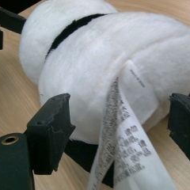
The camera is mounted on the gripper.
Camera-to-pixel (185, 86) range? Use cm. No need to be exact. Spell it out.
Thirteen centimetres.
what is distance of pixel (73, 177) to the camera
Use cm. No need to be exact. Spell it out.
Nineteen centimetres.
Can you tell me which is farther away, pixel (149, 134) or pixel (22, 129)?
Pixel (22, 129).
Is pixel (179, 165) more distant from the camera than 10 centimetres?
Yes.
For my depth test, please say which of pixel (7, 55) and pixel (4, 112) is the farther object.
Pixel (7, 55).
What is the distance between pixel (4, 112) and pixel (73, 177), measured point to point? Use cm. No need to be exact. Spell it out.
Sixteen centimetres.
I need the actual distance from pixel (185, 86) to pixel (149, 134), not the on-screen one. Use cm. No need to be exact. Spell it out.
Eight centimetres.
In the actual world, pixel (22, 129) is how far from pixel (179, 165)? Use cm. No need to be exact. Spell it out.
Twenty centimetres.
